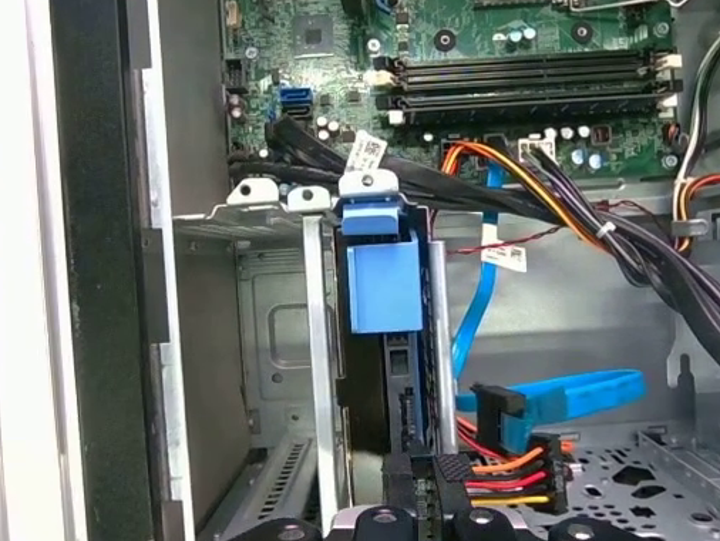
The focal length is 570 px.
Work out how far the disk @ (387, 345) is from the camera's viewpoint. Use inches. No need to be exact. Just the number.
7
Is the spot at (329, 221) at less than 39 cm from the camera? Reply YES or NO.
YES
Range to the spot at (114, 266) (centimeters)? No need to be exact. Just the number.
15
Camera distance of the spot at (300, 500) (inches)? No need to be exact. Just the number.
9
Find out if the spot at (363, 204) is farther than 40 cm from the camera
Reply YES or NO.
NO
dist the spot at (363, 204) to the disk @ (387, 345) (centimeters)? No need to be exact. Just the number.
4
